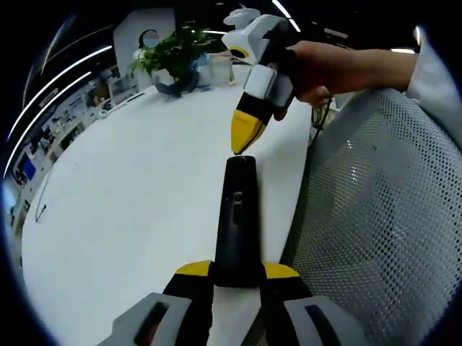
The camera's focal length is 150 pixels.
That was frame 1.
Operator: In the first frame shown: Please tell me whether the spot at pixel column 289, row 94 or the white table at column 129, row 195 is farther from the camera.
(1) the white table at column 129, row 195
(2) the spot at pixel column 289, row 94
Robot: (1) the white table at column 129, row 195
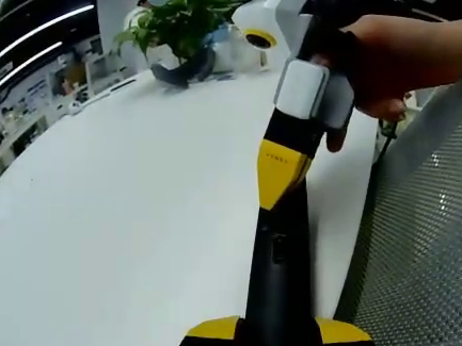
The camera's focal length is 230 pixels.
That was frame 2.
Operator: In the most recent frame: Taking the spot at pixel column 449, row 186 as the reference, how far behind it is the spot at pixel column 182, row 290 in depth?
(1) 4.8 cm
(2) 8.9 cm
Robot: (1) 4.8 cm
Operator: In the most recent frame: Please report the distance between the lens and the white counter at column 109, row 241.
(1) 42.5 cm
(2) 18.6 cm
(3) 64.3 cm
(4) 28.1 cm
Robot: (2) 18.6 cm
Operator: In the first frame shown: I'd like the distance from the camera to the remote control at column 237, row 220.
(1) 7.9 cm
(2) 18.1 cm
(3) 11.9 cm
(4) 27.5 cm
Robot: (3) 11.9 cm
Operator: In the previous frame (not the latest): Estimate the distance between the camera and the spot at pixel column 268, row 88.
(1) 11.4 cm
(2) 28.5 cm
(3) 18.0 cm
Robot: (1) 11.4 cm
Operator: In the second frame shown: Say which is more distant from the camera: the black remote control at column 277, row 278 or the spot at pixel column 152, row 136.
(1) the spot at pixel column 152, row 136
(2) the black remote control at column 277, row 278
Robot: (1) the spot at pixel column 152, row 136
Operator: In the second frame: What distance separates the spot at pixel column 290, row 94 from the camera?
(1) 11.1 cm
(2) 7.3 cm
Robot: (1) 11.1 cm
